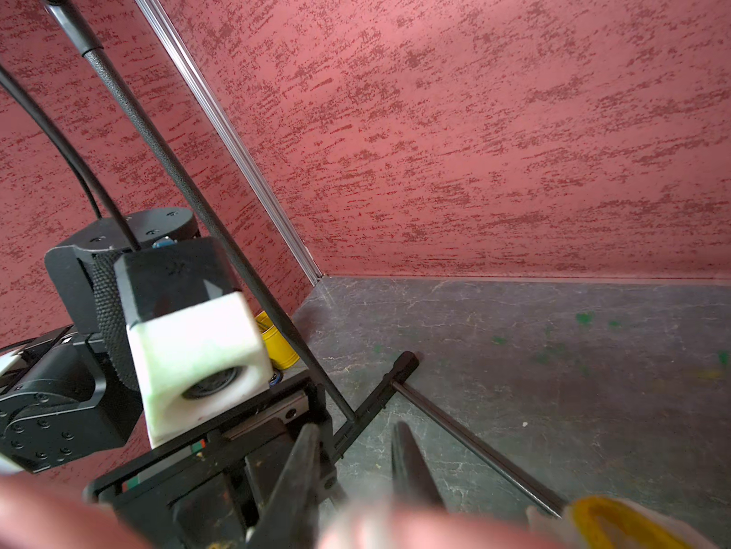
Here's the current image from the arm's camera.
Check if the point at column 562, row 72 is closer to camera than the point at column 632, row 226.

yes

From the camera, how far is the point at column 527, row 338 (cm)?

54.6 centimeters from the camera.

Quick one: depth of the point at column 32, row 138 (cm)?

It's roughly 54.8 centimeters from the lens.

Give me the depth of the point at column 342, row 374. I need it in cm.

It's about 67.1 centimeters away.

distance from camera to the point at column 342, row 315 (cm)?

I'd estimate 82.3 centimeters.

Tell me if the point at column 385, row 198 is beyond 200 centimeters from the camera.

no

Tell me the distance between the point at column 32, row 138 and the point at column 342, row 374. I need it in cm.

roughly 73.1 centimeters

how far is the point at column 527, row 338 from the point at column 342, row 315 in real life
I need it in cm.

My estimate is 44.1 centimeters.

